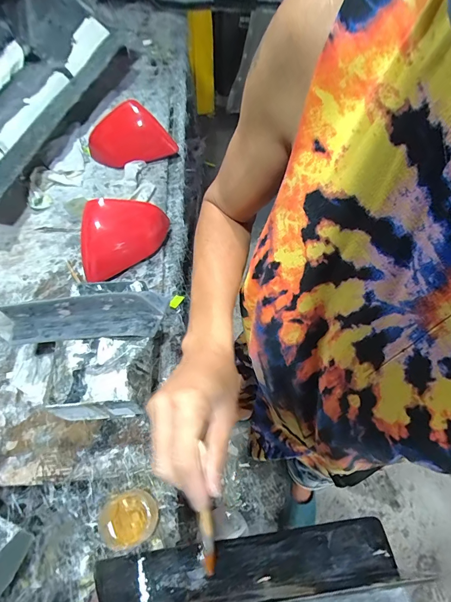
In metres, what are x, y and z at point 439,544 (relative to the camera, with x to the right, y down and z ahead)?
(0.725, 0.822, 1.142)

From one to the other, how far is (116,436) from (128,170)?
660 millimetres

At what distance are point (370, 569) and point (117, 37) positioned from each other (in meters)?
1.328

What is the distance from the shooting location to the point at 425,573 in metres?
1.097

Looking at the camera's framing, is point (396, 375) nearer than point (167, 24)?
Yes

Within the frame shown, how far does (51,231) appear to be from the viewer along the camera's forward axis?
852 millimetres

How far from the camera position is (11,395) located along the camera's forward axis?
0.669 metres

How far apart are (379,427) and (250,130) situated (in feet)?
0.923

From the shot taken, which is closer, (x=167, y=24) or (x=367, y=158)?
(x=367, y=158)

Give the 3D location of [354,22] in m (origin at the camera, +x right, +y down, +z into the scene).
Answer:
(0.077, -0.167, 0.202)

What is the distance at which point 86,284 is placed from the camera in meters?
0.662

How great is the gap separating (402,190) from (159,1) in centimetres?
156.8

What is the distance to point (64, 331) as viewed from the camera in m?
0.612

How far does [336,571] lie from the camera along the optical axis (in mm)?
314

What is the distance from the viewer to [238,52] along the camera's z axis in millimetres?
2157

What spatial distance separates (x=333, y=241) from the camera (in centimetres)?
25.6

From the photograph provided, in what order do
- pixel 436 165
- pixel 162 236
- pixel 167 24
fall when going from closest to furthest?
pixel 436 165 → pixel 162 236 → pixel 167 24

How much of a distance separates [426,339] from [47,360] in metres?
0.692

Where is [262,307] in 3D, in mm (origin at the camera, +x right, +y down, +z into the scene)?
(39, 7, 360)

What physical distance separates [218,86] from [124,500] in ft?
7.524

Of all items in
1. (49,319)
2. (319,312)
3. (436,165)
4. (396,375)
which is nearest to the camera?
(436,165)

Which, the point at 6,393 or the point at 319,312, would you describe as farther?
the point at 6,393

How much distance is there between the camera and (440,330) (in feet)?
0.702
